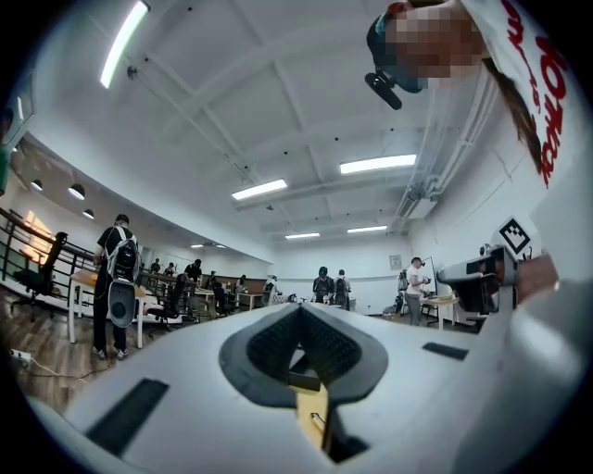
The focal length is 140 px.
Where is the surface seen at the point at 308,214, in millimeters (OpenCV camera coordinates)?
(388, -696, 4493)

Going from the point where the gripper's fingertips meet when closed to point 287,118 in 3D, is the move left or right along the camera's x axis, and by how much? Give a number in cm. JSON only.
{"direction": "left", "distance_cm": 15.2}

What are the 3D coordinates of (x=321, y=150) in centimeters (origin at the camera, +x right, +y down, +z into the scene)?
(49.3, -169.1, 249.8)

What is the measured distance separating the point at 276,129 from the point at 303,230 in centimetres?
331.6

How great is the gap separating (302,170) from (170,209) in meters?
3.00

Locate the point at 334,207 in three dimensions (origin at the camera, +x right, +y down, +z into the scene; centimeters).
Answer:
(116.1, -83.5, 405.8)

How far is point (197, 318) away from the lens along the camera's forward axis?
2.50 metres

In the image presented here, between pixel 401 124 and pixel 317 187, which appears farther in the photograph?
pixel 317 187

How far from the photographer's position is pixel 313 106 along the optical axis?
1.77 metres

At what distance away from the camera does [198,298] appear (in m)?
2.54

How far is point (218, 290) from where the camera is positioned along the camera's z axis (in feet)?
10.01

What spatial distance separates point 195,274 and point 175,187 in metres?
2.67

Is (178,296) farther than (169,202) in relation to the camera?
No

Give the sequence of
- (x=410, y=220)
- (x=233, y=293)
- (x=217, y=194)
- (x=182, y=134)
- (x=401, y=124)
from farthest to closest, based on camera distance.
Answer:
(x=233, y=293) > (x=410, y=220) > (x=217, y=194) > (x=182, y=134) > (x=401, y=124)

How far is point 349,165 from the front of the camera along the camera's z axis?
6.059 feet

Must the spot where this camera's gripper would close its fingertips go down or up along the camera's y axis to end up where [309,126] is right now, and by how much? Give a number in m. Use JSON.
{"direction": "up", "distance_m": 1.981}

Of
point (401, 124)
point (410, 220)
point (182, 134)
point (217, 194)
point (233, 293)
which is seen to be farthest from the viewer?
point (233, 293)

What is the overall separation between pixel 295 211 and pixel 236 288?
12.118ft

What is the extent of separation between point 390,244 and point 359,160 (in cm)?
417.6

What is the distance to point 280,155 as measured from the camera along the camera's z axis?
268.9 centimetres

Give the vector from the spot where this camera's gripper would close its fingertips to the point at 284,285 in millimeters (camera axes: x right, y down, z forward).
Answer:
(-460, 1970, 5345)

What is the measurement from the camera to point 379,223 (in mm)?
4133

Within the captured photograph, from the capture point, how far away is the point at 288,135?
89.79 inches

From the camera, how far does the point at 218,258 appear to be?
5340mm

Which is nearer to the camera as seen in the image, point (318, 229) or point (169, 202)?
point (169, 202)

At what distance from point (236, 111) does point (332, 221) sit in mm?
3853

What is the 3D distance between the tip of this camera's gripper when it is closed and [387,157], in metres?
2.32
